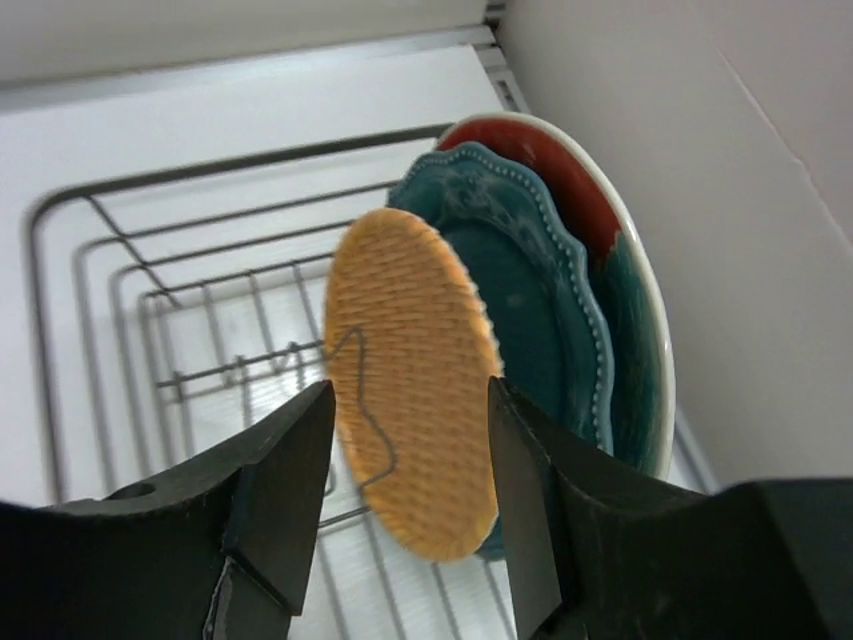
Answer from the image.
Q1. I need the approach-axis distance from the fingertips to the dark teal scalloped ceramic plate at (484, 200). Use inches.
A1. Still 4.4 in.

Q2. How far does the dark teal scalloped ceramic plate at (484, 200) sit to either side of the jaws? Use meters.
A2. My estimate is 0.030 m to the right.

